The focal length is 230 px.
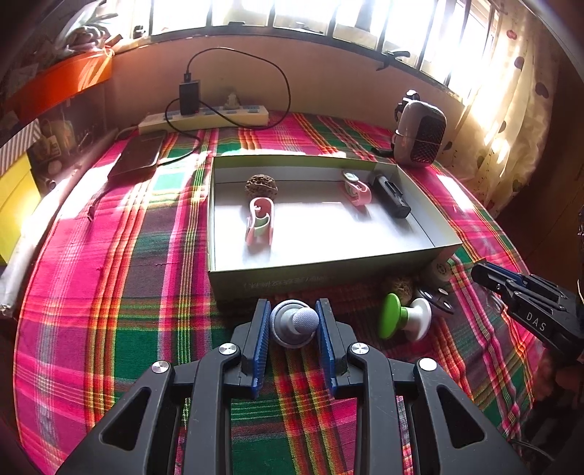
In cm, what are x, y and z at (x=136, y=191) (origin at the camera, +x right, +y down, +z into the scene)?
(-18.4, -6.7, 21.5)

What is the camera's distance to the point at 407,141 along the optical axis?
1.097ft

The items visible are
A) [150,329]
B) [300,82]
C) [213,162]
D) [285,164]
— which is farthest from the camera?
[300,82]

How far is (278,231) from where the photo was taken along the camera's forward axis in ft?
0.67

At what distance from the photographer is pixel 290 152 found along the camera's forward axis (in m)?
0.31

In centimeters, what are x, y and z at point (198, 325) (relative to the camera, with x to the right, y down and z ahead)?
(-6.4, 5.3, 13.9)

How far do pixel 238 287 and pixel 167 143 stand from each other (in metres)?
0.31

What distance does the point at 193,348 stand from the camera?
0.13 m

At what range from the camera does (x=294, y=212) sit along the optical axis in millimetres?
225

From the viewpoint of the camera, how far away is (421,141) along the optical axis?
32.6 cm

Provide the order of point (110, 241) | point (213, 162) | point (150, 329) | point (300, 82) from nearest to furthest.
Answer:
1. point (150, 329)
2. point (110, 241)
3. point (213, 162)
4. point (300, 82)

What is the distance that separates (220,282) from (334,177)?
20.0cm

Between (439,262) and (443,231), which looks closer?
(439,262)

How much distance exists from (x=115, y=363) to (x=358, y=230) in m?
0.25

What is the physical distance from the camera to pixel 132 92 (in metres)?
0.33

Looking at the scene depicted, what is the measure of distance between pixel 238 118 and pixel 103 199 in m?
0.28

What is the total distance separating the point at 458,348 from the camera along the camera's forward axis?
14.9 cm

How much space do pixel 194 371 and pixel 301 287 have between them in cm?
10.5

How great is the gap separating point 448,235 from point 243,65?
51.4 cm

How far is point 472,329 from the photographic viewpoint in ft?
0.54

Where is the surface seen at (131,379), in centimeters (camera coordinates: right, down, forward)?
(-10.6, 8.7, 10.2)

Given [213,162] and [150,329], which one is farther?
[213,162]

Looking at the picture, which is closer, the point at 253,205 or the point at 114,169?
the point at 253,205
